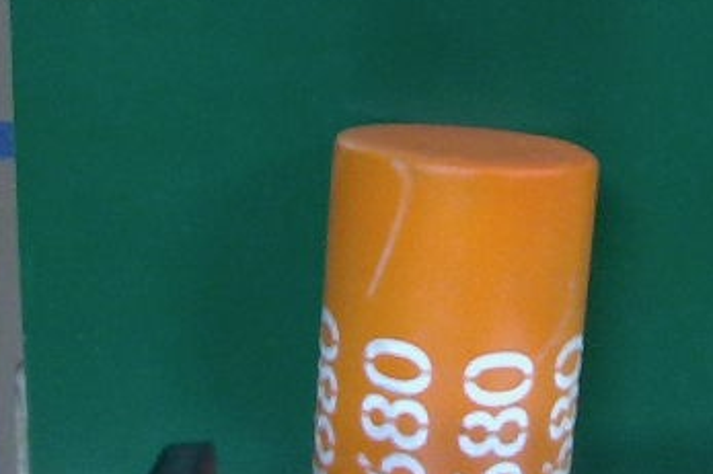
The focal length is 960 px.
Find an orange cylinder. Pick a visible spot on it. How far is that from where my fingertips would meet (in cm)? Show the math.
Where the fingertips would meet: at (501, 460), depth ≈ 16.0 cm
Orange cylinder: at (461, 224), depth ≈ 14.0 cm
Ahead = object depth − fingertip depth = 14.0 − 16.0 = -2.0 cm
Right of the fingertips ≈ -0.7 cm
Down from the fingertips ≈ -4.2 cm
Straight-line distance = √(ahead² + right² + down²) = √((-2.0)² + (-0.7)² + (-4.2)²) = 4.7 cm
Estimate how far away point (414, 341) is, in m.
0.143
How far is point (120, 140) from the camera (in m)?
0.182
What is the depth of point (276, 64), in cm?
18.1
